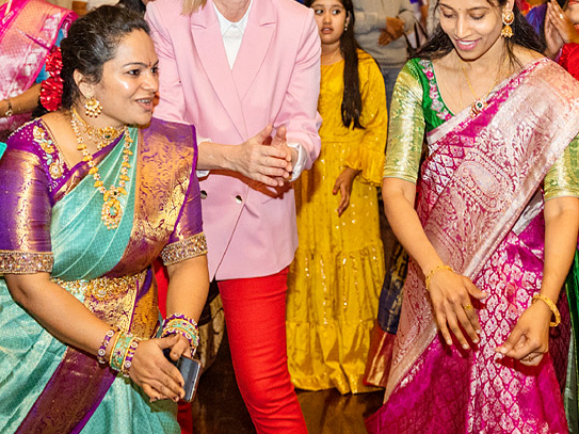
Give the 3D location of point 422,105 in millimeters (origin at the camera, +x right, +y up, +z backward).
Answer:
(285, 239, -2711)

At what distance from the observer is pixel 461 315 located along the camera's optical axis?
2476 mm

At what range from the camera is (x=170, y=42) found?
2812mm

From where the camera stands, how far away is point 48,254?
7.67 ft

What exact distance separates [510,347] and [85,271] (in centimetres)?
82

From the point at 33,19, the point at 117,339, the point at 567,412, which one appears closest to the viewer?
the point at 117,339

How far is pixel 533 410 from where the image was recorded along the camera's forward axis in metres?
2.57

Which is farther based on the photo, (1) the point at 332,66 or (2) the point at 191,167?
(1) the point at 332,66

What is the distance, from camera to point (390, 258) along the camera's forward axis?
4.84 metres

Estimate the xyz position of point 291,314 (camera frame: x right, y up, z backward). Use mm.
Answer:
(8, -367, -4767)

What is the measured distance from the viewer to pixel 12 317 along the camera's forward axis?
96.0 inches

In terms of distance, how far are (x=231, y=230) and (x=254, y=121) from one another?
0.25 m

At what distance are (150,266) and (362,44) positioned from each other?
498 centimetres

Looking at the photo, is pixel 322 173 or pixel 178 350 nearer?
pixel 178 350

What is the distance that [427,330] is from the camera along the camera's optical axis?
2.74 meters

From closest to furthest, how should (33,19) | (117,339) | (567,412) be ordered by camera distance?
(117,339) < (567,412) < (33,19)

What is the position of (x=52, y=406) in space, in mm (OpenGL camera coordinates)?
(-457, -366, -2418)

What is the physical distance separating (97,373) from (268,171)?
0.53 metres

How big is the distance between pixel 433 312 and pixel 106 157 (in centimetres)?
73

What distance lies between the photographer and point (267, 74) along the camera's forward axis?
9.23 feet

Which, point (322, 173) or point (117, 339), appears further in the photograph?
point (322, 173)

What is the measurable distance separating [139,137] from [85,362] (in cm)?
45

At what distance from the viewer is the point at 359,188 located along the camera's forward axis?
4806 millimetres
